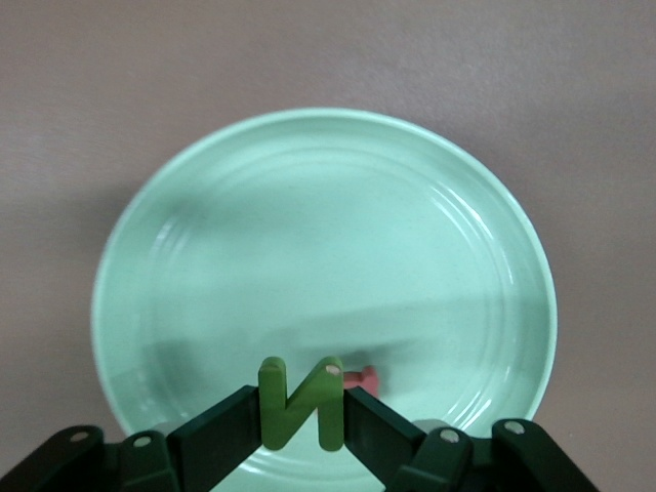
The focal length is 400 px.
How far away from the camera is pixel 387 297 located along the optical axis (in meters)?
0.184

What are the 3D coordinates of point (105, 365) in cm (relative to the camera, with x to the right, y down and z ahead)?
(-10.0, 5.2, 17.5)

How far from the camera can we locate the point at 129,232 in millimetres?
162

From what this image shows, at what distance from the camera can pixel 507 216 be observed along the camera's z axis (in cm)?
16.6

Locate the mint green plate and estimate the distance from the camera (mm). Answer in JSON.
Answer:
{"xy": [306, 235], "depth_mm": 178}

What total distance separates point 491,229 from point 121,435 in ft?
0.704

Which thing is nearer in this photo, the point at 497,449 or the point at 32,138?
the point at 497,449

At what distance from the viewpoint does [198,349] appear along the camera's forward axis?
0.191m

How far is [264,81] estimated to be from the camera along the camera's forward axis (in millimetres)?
168

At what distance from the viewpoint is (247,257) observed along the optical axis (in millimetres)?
181

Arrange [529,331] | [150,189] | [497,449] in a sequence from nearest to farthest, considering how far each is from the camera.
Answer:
[497,449] → [150,189] → [529,331]

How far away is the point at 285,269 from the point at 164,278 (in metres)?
0.055

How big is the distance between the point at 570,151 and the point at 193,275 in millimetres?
177

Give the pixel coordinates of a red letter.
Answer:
[365, 381]

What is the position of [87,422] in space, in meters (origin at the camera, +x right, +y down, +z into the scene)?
(-0.129, 0.093, 0.208)

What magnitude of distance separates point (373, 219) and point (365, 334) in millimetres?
55

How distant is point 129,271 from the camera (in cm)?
17.1

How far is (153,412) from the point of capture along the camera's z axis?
188 mm

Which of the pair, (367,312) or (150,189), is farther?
(367,312)
